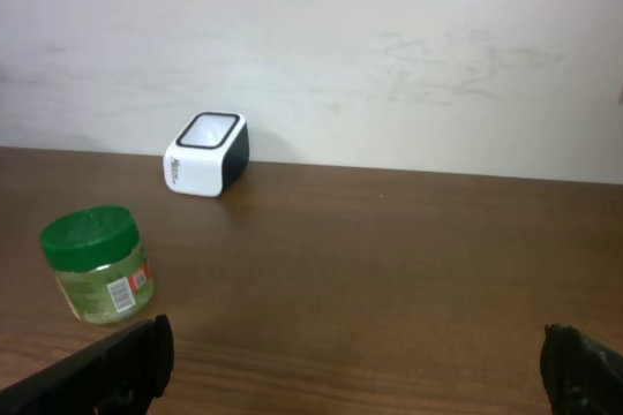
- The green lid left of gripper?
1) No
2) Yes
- 2
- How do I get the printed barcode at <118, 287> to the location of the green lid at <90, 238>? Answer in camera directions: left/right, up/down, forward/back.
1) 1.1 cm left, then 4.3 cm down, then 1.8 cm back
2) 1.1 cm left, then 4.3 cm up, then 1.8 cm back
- 2
